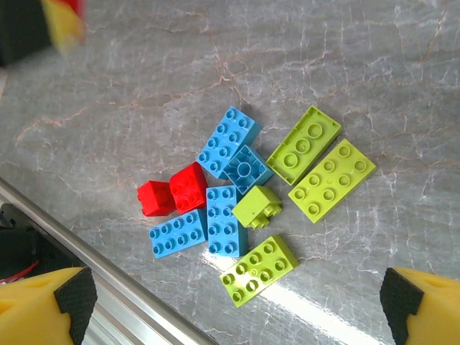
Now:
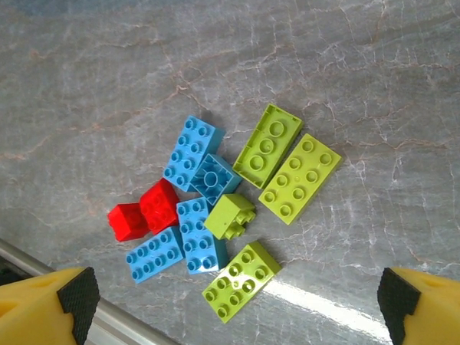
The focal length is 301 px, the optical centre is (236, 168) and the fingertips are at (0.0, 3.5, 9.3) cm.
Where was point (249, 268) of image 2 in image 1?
[269, 259]
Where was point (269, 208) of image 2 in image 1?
[297, 204]
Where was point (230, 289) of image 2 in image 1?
[247, 276]
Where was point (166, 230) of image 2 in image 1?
[193, 211]
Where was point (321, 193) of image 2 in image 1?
[349, 198]
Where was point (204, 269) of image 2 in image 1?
[225, 253]
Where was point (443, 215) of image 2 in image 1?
out of view
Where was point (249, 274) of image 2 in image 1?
[268, 264]
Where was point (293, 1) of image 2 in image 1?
[348, 10]
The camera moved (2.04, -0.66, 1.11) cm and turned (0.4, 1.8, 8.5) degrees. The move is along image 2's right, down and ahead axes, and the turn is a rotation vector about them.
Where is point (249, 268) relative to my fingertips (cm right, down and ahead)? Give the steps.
Same point in image 1: (269, 259)
Lens distortion: small
With the camera's turn undone = (269, 259) rotated by (-0.4, -1.8, -8.5) degrees = (273, 256)
Shift in x = 273 - 249 = 24 px
Pixels from centre = 273 - 236 = 37 px
Depth = (focal length · move right - pixels from centre · move ahead) / shift = (301 · 2.04 - 37 · 1.11) / 24 = (614.04 - 41.07) / 24 = 572.97 / 24 = 23.9 cm
Right of the camera = (x - centre x) · depth / focal length = (249 - 236) · 23.9 / 301 = 1.0 cm
Down from the camera = (y - centre y) · depth / focal length = (268 - 168) · 23.9 / 301 = 7.9 cm
From the fingertips = (right, down, depth) - fingertips = (1.0, 7.9, 23.9) - (0.0, 3.5, 9.3) = (1.0, 4.4, 14.6) cm
Would closing now pinch that exact spot? no
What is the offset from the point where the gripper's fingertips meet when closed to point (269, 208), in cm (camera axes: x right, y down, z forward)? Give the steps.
Same point in image 1: (297, 204)
Lens distortion: small
With the camera's turn undone = (297, 204) rotated by (-0.4, -1.8, -8.5) degrees = (292, 197)
Shift in x = 292 - 269 = 23 px
Pixels from centre = 292 - 236 = 56 px
Depth = (focal length · move right - pixels from centre · move ahead) / shift = (301 · 2.04 - 56 · 1.11) / 23 = (614.04 - 62.16) / 23 = 551.88 / 23 = 24.0 cm
Right of the camera = (x - centre x) · depth / focal length = (269 - 236) · 24.0 / 301 = 2.6 cm
Down from the camera = (y - centre y) · depth / focal length = (208 - 168) · 24.0 / 301 = 3.2 cm
From the fingertips = (right, down, depth) - fingertips = (2.6, 3.2, 24.0) - (0.0, 3.5, 9.3) = (2.6, -0.3, 14.7) cm
Would closing now pinch that exact spot? no
